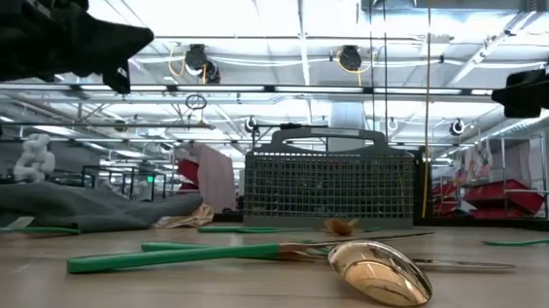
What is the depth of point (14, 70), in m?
0.37
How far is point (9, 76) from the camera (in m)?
0.38
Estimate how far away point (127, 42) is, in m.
0.37
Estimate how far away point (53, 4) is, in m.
0.37
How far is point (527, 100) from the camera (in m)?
0.33
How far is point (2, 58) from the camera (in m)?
0.36
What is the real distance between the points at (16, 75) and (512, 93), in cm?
58.5
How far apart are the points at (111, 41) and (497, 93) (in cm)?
44.9
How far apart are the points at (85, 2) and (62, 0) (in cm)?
3.4
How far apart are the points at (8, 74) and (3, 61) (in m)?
0.02
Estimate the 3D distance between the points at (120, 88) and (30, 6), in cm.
14.6
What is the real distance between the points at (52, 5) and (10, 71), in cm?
9.1
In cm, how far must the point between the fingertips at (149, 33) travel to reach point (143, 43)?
1.4
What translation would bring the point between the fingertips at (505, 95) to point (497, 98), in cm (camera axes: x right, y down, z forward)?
0.0, -0.1, 1.7
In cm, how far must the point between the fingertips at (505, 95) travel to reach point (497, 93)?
1.7
